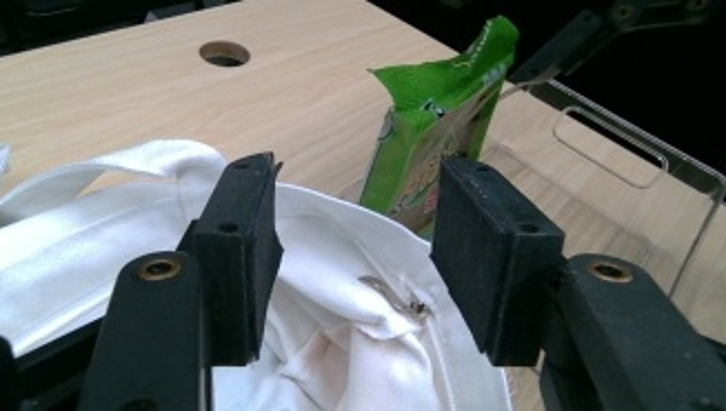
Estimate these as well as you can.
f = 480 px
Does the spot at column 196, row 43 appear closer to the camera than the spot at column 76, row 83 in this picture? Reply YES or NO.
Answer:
NO
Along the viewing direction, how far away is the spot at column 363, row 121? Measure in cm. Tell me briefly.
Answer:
44.0 cm.
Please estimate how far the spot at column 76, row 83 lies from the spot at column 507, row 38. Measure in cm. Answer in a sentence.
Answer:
The distance is about 33.4 cm.
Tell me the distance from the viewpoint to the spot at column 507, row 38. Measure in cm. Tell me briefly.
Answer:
Depth: 26.0 cm.
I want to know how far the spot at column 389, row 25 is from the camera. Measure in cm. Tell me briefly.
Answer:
59.1 cm, roughly.
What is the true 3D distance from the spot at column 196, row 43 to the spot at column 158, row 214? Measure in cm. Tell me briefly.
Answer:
Best guess: 32.2 cm.
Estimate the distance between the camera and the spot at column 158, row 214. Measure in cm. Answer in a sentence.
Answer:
It's roughly 19.8 cm from the lens.
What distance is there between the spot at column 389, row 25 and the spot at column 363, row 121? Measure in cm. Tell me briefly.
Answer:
Close to 21.1 cm.
